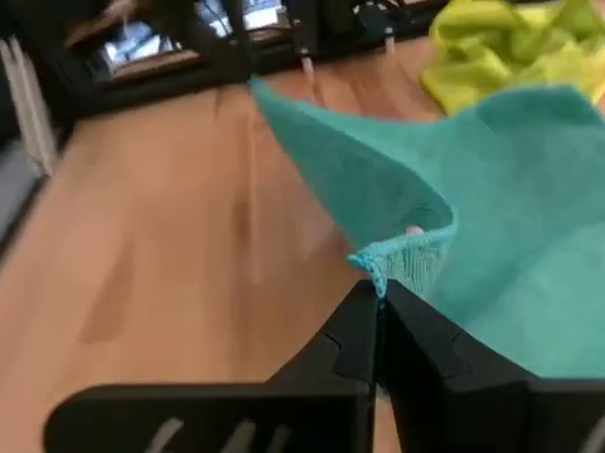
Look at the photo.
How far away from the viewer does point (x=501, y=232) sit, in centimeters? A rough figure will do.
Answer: About 25 centimeters
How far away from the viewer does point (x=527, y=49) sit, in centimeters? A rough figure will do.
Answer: About 39 centimeters
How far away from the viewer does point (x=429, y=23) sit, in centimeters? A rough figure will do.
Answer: About 50 centimeters
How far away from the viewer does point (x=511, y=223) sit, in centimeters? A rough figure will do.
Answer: About 25 centimeters
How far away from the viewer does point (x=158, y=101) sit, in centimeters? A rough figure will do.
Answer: About 54 centimeters
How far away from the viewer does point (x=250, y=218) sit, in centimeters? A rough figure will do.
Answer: About 35 centimeters
